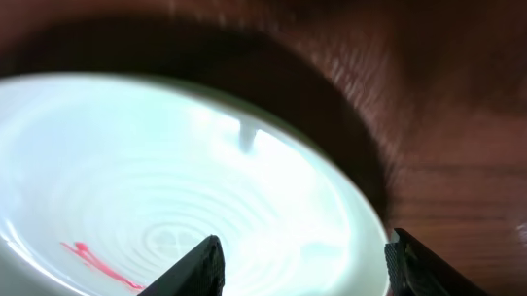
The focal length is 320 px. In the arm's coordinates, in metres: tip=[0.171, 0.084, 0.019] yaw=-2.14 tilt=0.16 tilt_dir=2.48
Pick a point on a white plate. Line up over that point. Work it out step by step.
White plate: at (139, 167)
Where the gripper would land: (299, 187)
Error right in the picture ≈ -0.061 m
Error up in the picture ≈ 0.006 m
Picture right, in the arm's axes = (cos(yaw), sin(yaw)) = (cos(-2.14), sin(-2.14)) = (-0.539, -0.842)
Picture up, in the arm's axes = (-sin(yaw), cos(yaw)) = (0.842, -0.539)
Move = error right × picture right + error up × picture up = -0.061 × (-0.539, -0.842) + 0.006 × (0.842, -0.539) = (0.038, 0.048) m
Goal = tip + move = (0.171, 0.084) + (0.038, 0.048) = (0.209, 0.132) m
Length of the move = √(0.038² + 0.048²) = 0.061 m
Already lined up (within 0.02 m)? 0.061 ≥ 0.02, so no
